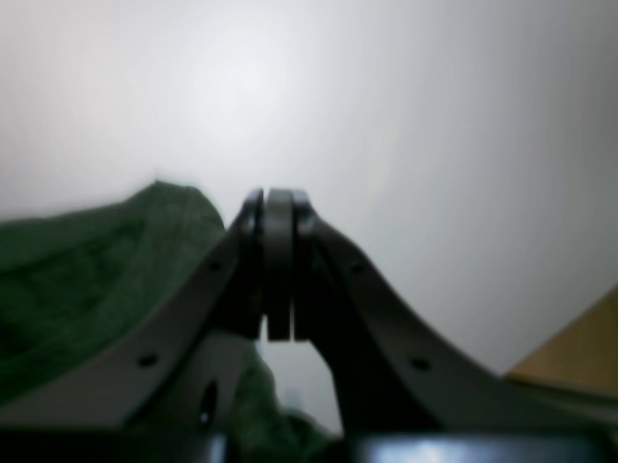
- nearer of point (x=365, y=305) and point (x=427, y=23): point (x=365, y=305)
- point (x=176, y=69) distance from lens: 9.2 inches
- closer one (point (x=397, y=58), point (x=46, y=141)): point (x=46, y=141)
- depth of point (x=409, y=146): 12.4 inches
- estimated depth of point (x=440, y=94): 13.0 inches
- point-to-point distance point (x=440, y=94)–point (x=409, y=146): 2.4 inches
